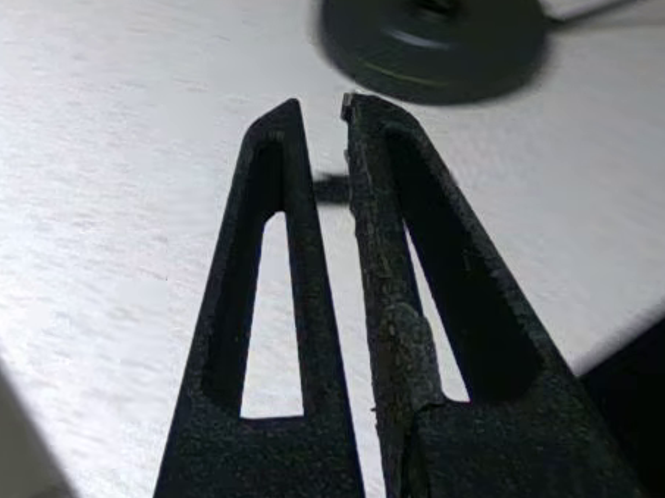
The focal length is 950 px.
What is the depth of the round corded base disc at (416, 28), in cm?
52.9
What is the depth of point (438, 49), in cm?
51.6
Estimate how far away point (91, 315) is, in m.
0.401
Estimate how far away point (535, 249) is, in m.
0.427
